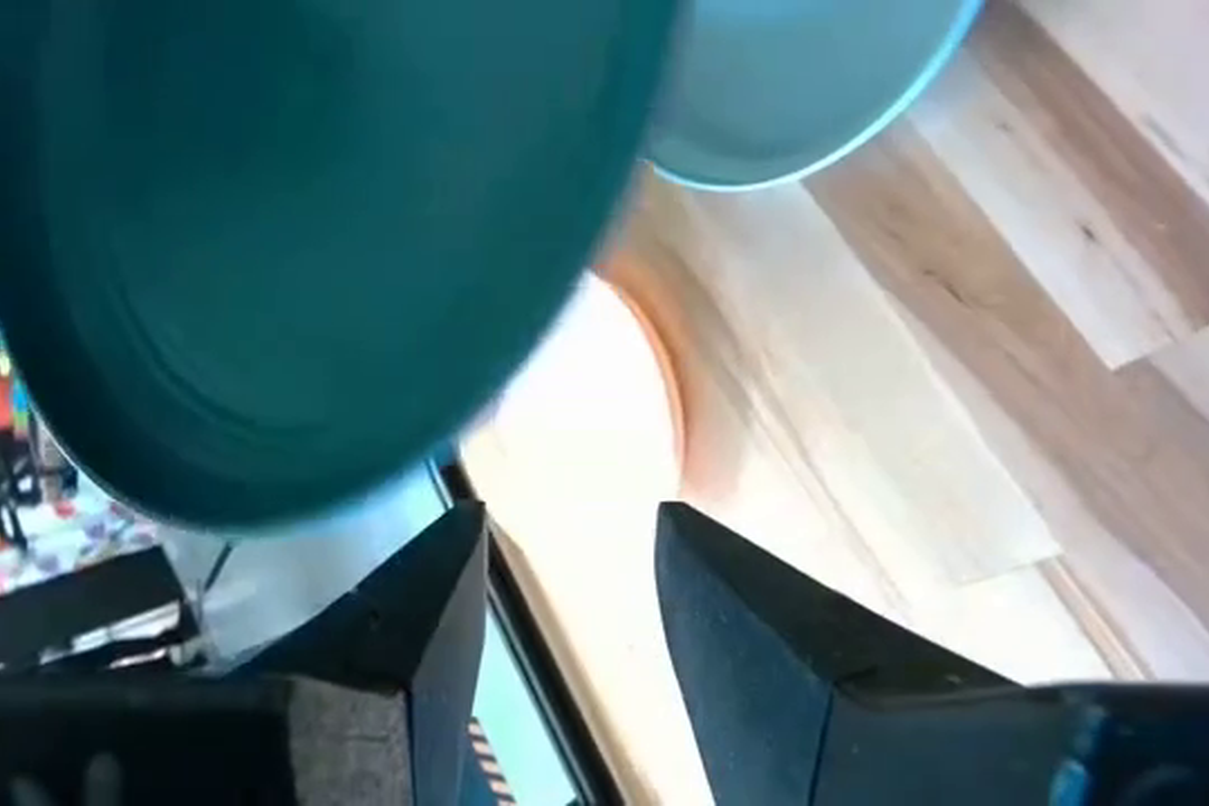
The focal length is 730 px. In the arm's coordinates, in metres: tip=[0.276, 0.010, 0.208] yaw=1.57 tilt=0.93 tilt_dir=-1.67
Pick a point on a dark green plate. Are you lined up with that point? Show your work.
Dark green plate: pixel (298, 182)
Spot straight below the gripper: (1082, 358)
Offset right in the picture ≈ -0.097 m
Offset up in the picture ≈ 0.055 m
Picture right, in the arm's axes = (cos(yaw), sin(yaw)) = (cos(1.57), sin(1.57)) = (0.001, 1.000)
Picture up, in the arm's axes = (-sin(yaw), cos(yaw)) = (-1.000, 0.001)
Move = offset right × picture right + offset up × picture up = -0.097 × (0.001, 1.000) + 0.055 × (-1.000, 0.001) = (-0.055, -0.097) m
Goal = tip + move = (0.276, 0.010) + (-0.055, -0.097) = (0.221, -0.087) m
Length of the move = √((-0.055)² + (-0.097)²) = 0.112 m
Lined up (within 0.02 m)? 0.112 ≥ 0.02, so no
